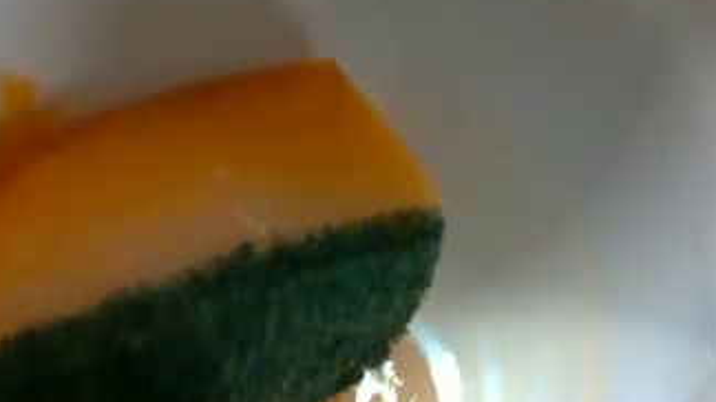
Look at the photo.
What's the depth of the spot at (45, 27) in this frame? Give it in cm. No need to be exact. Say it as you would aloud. Seven centimetres
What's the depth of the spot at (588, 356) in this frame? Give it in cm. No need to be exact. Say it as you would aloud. Twelve centimetres
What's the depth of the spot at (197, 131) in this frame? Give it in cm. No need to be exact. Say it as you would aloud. Eight centimetres
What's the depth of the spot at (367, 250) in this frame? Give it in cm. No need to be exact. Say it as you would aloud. Nine centimetres
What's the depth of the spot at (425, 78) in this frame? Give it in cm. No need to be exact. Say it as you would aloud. Nine centimetres
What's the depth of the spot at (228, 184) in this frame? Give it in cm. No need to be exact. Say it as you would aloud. Eight centimetres
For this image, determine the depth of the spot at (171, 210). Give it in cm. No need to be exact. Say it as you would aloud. Eight centimetres
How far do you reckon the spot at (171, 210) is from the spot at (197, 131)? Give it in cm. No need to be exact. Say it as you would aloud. One centimetre
